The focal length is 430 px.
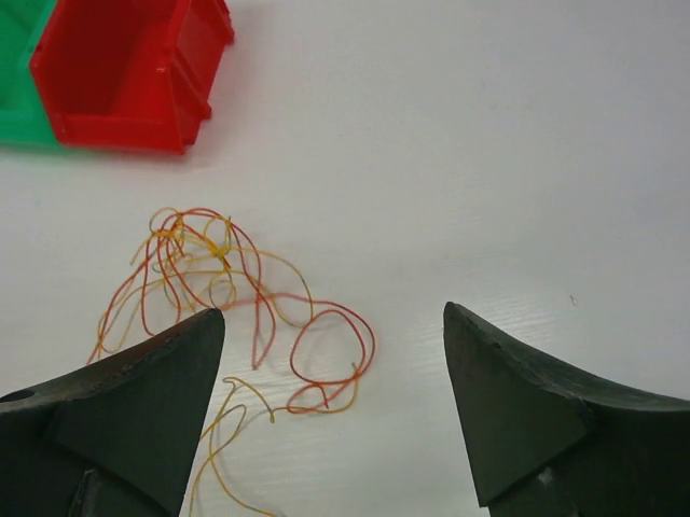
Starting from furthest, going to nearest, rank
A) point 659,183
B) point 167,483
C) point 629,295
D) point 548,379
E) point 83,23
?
point 83,23, point 659,183, point 629,295, point 167,483, point 548,379

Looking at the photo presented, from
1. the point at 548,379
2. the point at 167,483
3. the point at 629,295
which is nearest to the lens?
the point at 548,379

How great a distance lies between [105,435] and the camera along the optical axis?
0.252 ft

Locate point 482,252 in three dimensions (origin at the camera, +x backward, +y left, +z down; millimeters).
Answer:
(-319, -101, -7)

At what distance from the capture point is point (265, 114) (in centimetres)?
38.8

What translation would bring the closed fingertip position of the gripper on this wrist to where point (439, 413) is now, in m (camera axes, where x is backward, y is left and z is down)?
(-0.136, -0.067, 0.083)

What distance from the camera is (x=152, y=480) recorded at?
0.094 metres

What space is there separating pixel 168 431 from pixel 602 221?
322mm

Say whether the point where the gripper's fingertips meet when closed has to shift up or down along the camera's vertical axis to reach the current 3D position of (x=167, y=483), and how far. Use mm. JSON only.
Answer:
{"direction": "down", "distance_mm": 35}

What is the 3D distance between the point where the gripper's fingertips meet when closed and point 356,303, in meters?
0.170

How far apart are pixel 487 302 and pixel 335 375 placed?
4.76 inches

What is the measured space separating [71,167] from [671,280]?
1.662ft

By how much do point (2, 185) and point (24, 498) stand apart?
1.486ft

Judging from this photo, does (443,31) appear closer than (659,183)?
No

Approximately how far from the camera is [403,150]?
35.6 centimetres

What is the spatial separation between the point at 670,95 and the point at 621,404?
386mm

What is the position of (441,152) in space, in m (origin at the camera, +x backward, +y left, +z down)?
(-0.351, -0.078, -0.090)

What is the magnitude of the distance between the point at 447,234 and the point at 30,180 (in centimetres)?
38.7

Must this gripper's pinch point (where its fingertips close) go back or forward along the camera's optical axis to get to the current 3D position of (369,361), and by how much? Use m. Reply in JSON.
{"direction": "forward", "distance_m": 0.154}

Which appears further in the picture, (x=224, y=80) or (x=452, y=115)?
(x=224, y=80)

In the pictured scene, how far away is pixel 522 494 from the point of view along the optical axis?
8.4 centimetres

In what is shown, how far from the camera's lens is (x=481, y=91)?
0.366 m

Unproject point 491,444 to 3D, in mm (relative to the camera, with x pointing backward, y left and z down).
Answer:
(-102, -35, 44)

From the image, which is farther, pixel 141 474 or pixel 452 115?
pixel 452 115

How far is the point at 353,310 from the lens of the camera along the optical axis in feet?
1.039

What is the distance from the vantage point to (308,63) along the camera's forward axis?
0.402 metres

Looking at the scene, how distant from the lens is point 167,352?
102mm
